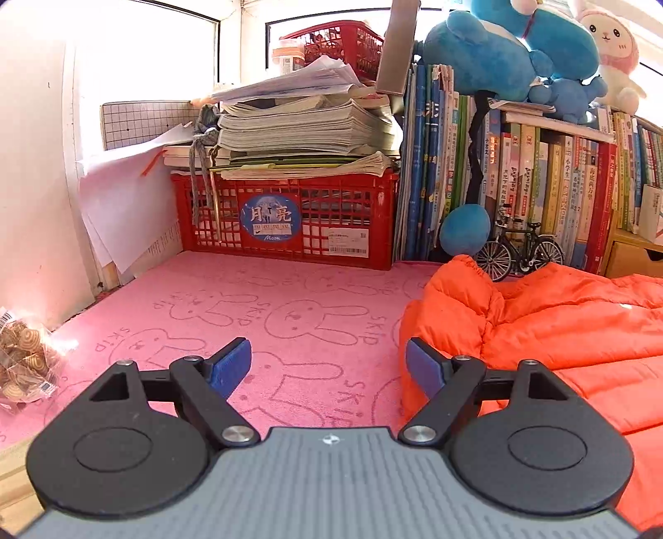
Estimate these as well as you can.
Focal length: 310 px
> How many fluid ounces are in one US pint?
16 US fluid ounces
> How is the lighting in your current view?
Bright, with overexposed areas near the windows.
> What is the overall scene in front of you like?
It is a bright, cluttered indoor spot by some windows, with a pink covering spread across the surface. Papers are piled on a red plastic crate beside a row of books, and plush toys sit on top of the books. A puffy orange item lies on the right, near a small model bicycle.
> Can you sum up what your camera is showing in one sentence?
My gripper is over a pink surface with a rabbit print, facing a row of books, a crate, stacked papers, plush toys and a puffy orange item.
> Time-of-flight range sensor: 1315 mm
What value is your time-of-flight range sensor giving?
The time-of-flight range sensor reads 1315 mm.
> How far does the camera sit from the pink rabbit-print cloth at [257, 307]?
337 mm
